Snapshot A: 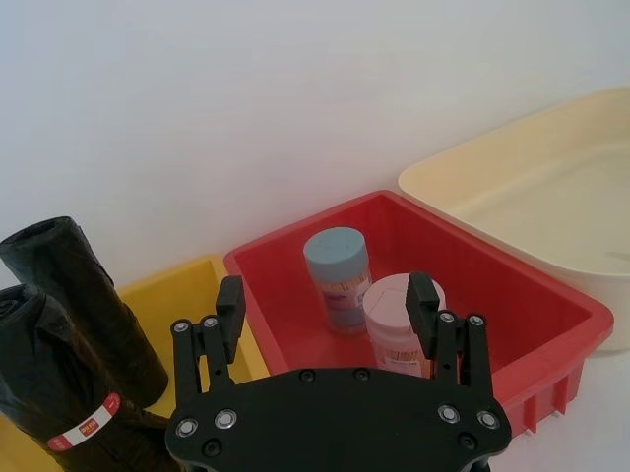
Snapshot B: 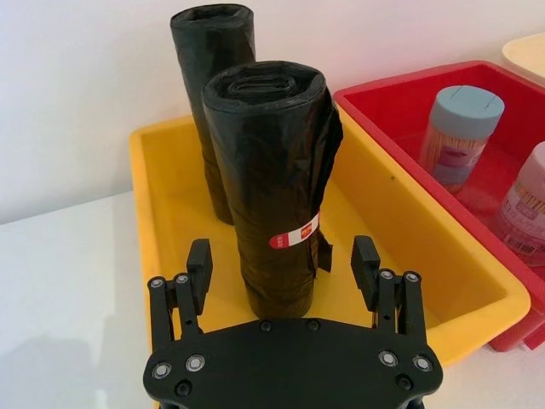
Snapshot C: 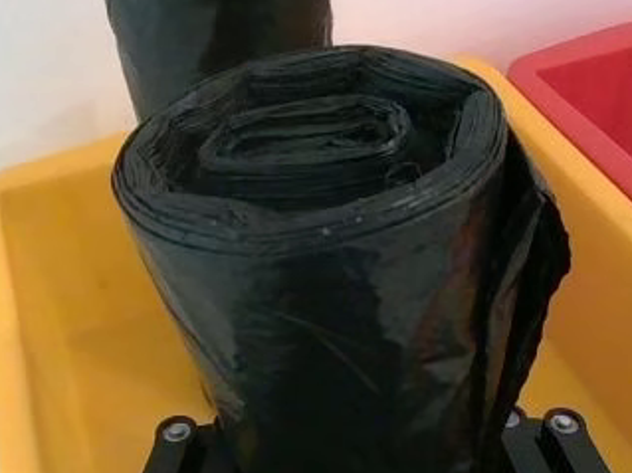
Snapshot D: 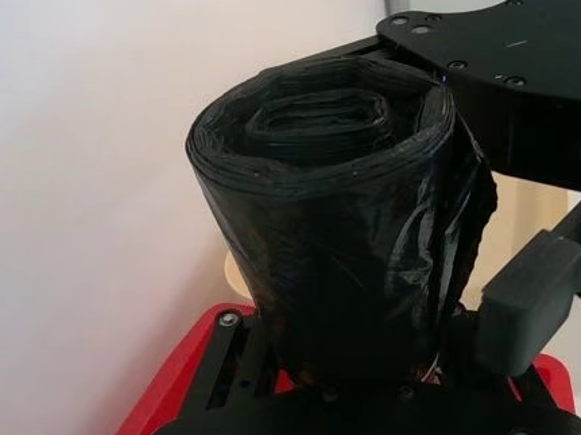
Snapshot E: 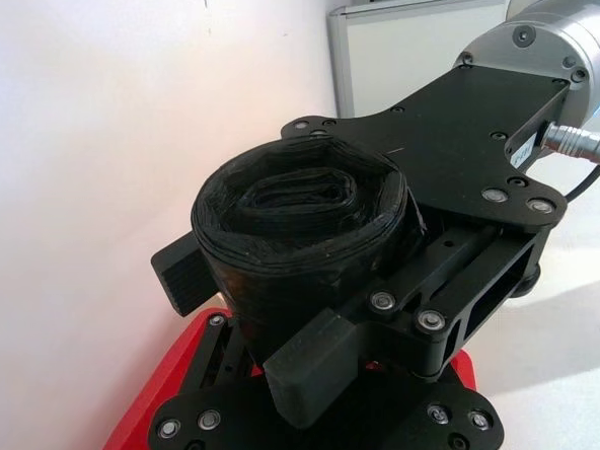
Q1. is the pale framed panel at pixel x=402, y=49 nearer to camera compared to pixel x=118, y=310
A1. No

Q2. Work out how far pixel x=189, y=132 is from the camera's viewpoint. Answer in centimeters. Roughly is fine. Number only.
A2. 42

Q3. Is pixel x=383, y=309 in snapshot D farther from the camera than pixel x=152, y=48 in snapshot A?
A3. No

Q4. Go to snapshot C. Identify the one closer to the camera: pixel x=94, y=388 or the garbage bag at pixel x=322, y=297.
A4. garbage bag at pixel x=322, y=297

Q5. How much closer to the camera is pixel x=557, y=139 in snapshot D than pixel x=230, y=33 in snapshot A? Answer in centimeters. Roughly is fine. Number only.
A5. 22

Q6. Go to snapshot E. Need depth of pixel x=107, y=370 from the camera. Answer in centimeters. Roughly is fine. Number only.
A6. 32

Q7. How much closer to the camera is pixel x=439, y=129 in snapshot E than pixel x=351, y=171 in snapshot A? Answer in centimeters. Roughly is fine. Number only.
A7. 30

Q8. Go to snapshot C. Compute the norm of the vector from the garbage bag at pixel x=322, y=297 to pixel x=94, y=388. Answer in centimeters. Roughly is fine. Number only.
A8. 19

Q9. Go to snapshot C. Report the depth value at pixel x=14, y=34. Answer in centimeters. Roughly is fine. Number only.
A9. 23

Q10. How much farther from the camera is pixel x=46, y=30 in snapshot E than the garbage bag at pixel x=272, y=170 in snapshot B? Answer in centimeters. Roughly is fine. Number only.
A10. 13

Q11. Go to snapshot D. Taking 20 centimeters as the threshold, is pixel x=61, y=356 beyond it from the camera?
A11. Yes

